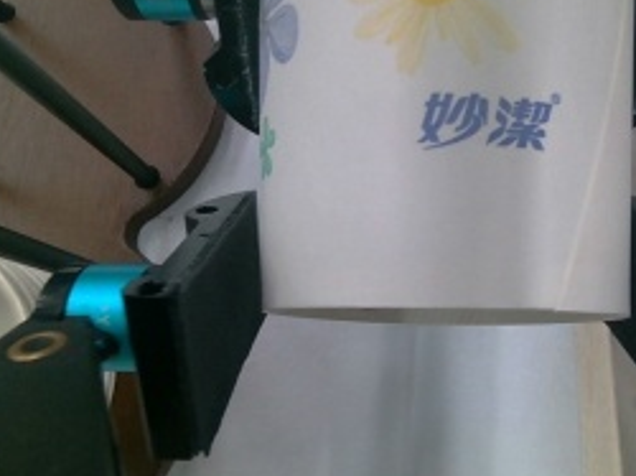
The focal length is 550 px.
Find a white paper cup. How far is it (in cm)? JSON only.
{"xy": [446, 24], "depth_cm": 6.3}
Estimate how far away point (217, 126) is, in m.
0.199
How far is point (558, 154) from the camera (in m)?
0.066
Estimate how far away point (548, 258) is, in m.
0.066
